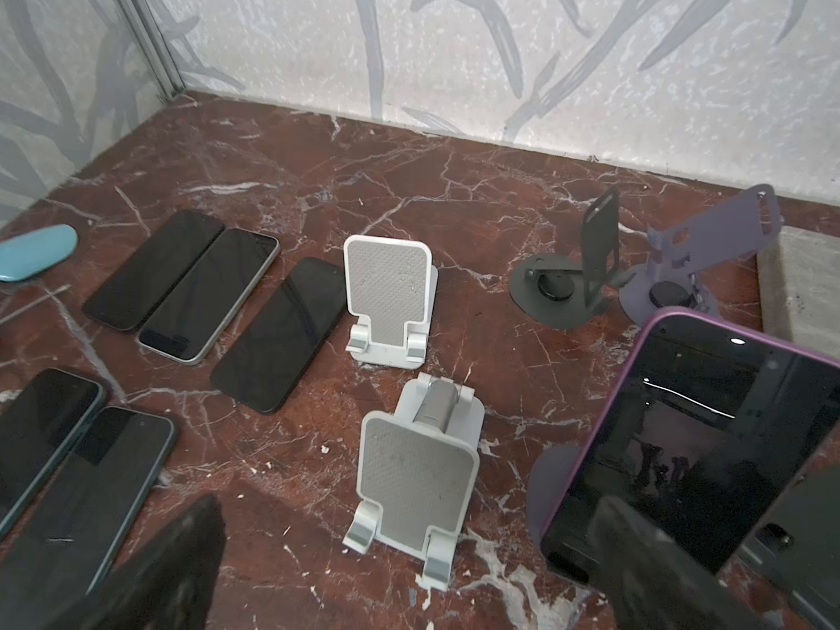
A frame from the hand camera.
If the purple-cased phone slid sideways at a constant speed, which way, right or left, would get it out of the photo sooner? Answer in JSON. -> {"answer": "right"}
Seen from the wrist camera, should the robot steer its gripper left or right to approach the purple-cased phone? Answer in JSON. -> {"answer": "right"}
